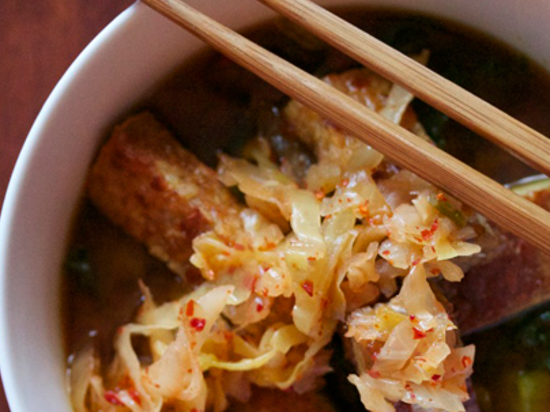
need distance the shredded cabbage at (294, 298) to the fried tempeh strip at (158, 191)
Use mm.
I get 46 mm.

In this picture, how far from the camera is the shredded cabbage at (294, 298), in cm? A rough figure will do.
26 cm.

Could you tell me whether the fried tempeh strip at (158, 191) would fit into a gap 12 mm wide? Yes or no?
no

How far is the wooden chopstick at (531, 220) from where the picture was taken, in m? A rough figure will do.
Looks like 0.24 m.

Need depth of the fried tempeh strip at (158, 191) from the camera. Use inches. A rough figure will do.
Estimated at 11 in.

